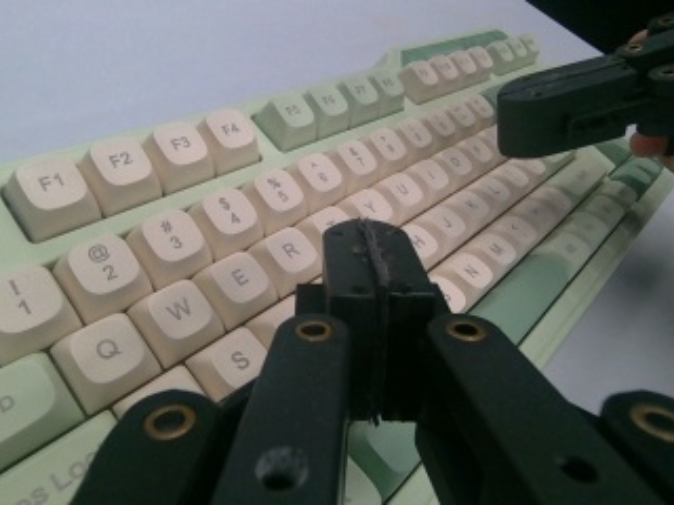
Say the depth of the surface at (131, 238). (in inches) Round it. Roughly 5 inches from the viewpoint.
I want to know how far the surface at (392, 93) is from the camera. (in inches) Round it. Close to 8 inches.
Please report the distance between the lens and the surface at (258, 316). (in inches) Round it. I'd say 5 inches.
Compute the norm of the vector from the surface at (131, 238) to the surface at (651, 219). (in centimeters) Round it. Roughly 30 centimeters in a straight line.
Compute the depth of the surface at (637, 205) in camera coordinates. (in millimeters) Looks like 238 millimeters.
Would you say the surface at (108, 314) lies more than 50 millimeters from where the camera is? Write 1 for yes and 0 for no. 1
